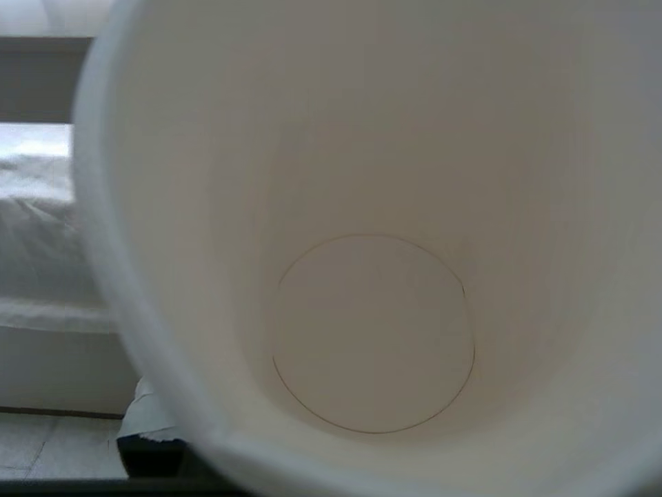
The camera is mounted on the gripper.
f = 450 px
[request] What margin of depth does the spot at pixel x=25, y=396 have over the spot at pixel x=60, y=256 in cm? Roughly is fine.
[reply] 23 centimetres
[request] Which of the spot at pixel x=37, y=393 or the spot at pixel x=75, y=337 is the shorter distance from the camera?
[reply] the spot at pixel x=75, y=337
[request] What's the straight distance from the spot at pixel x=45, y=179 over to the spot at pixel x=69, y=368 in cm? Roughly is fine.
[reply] 40 centimetres
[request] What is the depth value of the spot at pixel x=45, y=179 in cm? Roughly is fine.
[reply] 83 centimetres
